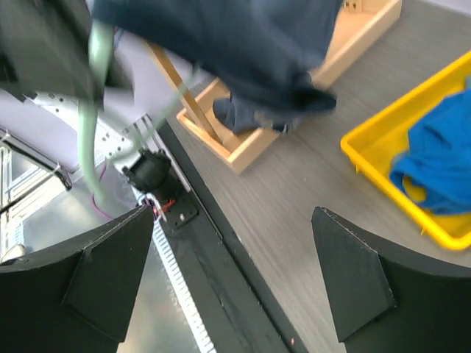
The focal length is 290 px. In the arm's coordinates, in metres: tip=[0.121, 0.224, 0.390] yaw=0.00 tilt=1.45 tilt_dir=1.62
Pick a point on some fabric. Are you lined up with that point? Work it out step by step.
Fabric: at (241, 40)
Going straight down, the gripper lands at: (319, 309)
Offset right in the image ≈ 0.022 m, ignoring height (the point only appears left of the landing spot because of the viewpoint)
Offset up in the image ≈ 0.070 m
Image right, in the arm's axes = (cos(yaw), sin(yaw)) = (cos(0.00), sin(0.00)) = (1.000, 0.000)
Image up, in the arm's axes = (-sin(yaw), cos(yaw)) = (0.000, 1.000)
Move = offset right × image right + offset up × image up = 0.022 × (1.000, 0.000) + 0.070 × (0.000, 1.000) = (0.022, 0.070) m
Goal = tip + move = (0.121, 0.224) + (0.022, 0.070) = (0.143, 0.294) m
Distance to move = √(0.022² + 0.070²) = 0.073 m
Lined up (within 0.02 m)? 0.073 ≥ 0.02, so no
